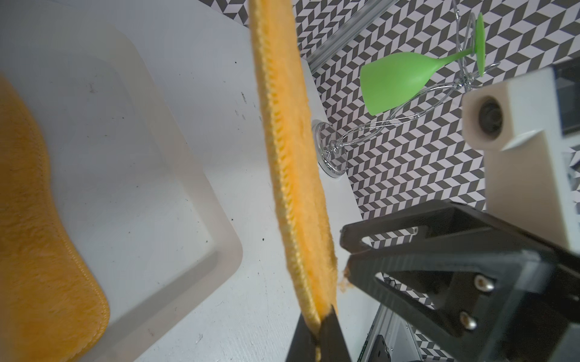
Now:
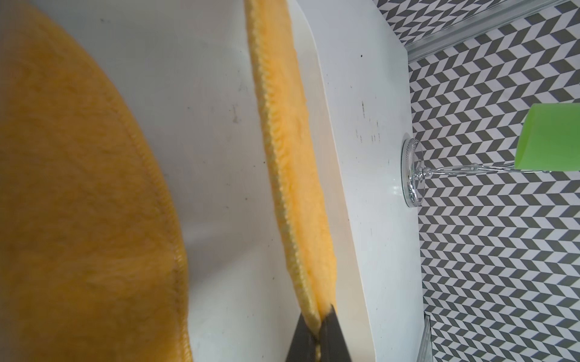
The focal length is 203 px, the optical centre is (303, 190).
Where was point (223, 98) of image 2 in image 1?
[80, 79]
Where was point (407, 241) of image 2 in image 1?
[339, 207]
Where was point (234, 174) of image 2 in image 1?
[93, 121]
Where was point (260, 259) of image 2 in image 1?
[123, 176]
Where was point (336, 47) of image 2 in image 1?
[207, 57]
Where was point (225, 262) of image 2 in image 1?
[86, 170]
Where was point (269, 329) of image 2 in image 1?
[136, 222]
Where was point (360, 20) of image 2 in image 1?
[238, 40]
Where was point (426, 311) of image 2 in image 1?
hidden
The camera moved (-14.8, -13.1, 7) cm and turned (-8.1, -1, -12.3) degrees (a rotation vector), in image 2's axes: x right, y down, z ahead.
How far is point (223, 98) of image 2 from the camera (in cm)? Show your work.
Match in image 1: (80, 79)
Lens distortion: small, but non-square pixels can throw off triangulation
Estimated depth ≈ 12.5 cm
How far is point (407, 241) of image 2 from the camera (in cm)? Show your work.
Match in image 1: (339, 207)
Lens distortion: small
Without the rotation = (339, 207) rotated by (8.1, 1, 12.3) degrees = (341, 186)
Parallax in x = 341 − 407 = -66 px
Pixels from centre = 341 − 303 = 38 px
Depth = (focal length × move right − pixels from centre × move ahead) / parallax = (203 × (-14.8) − 38 × 7) / (-66) = (-3004.4 − 266) / (-66) = -3270.4 / (-66) = 49.6 cm
